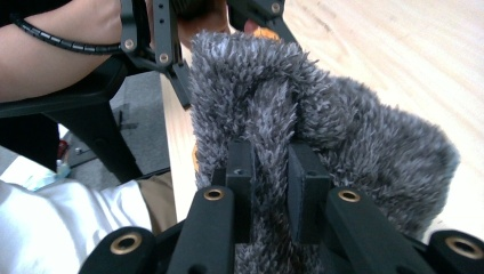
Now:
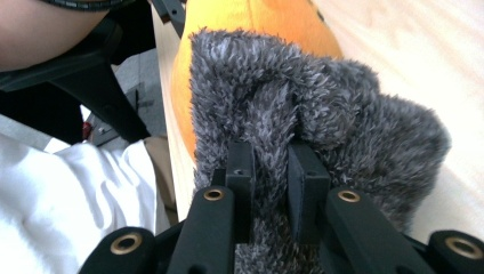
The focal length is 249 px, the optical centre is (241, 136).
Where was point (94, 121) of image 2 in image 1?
[71, 139]
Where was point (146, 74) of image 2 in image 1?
[132, 96]
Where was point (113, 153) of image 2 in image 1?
[104, 194]
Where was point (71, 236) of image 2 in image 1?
out of view
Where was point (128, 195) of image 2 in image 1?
hidden
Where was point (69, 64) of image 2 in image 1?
[67, 101]
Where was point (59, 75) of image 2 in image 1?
[55, 110]
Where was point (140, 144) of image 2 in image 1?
[135, 187]
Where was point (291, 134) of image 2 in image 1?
moved
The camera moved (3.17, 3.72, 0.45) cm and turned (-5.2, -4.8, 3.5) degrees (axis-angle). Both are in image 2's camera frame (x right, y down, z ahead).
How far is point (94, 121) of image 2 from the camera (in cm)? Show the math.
Same point in image 1: (71, 139)
Lens distortion: small
With the camera's turn undone = (71, 139) rotated by (5.2, 4.8, -3.5) degrees = (100, 126)
Shift in x = 100 - 94 = 6 px, too small to triangulate
Depth by eye: about 150.1 cm
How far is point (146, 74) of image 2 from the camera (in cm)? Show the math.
Same point in image 1: (132, 96)
Lens distortion: small
With the camera's turn undone = (132, 96) rotated by (5.2, 4.8, -3.5) degrees = (152, 80)
Shift in x = 152 - 146 = 6 px, too small to triangulate
Depth by eye: about 158.7 cm
